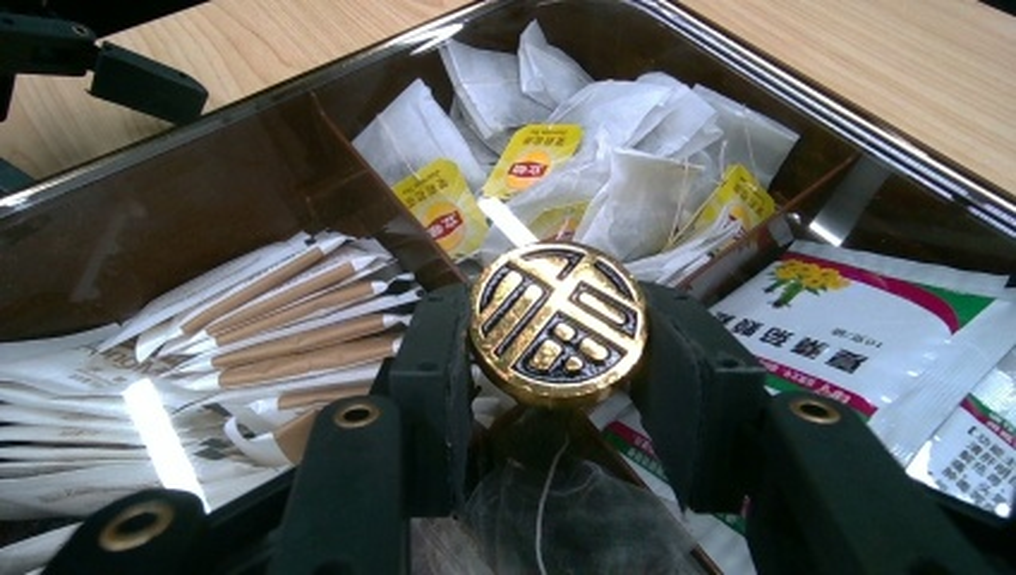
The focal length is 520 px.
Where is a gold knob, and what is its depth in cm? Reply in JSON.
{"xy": [559, 329], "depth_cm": 8.4}
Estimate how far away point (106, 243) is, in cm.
15.3
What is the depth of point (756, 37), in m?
0.28
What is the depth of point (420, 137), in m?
0.17
